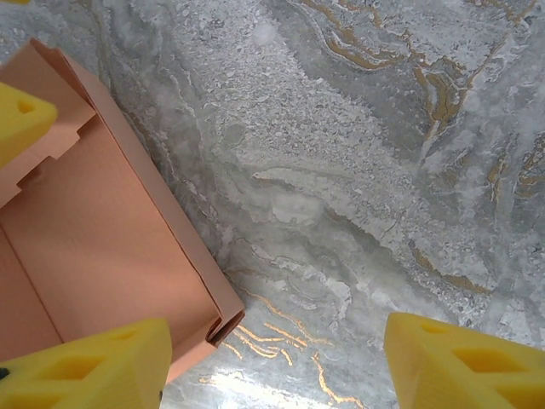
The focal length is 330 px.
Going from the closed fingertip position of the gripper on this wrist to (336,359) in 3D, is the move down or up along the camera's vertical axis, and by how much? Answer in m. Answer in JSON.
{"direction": "down", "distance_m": 0.037}

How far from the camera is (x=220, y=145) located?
173mm

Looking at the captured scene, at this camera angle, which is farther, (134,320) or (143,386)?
(134,320)

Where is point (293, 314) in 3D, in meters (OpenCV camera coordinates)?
(0.010, 0.053, 0.161)

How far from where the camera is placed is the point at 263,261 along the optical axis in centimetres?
16.5

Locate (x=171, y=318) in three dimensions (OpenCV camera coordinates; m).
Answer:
(-0.053, 0.058, 0.171)

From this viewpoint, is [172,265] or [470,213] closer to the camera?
[470,213]

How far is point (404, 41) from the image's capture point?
15.8 centimetres

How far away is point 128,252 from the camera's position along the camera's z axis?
0.176m

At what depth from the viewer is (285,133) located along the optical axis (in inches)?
6.57

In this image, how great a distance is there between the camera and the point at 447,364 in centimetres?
6.4

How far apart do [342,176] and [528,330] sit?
10.3cm

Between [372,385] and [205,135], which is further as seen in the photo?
[205,135]

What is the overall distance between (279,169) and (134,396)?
116 millimetres

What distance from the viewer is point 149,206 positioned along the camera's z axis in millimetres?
175

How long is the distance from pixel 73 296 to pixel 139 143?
91 mm

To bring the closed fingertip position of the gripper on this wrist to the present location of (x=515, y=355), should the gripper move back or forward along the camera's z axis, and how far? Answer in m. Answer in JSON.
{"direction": "back", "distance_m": 0.027}

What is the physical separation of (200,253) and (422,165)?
11.0cm

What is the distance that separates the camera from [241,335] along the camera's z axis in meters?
0.165

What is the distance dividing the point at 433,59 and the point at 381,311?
120 mm

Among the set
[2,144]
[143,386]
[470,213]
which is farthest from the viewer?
[470,213]

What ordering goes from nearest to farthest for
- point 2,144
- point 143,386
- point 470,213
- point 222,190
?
point 143,386 < point 2,144 < point 470,213 < point 222,190

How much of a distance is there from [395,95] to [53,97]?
0.525 feet

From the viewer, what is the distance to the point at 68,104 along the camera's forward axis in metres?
0.155

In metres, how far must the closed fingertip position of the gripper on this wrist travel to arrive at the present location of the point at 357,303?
0.073

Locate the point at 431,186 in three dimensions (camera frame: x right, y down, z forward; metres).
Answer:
(0.072, -0.009, 0.152)

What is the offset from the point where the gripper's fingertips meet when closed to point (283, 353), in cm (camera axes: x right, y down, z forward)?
(0.4, 3.6, 6.7)
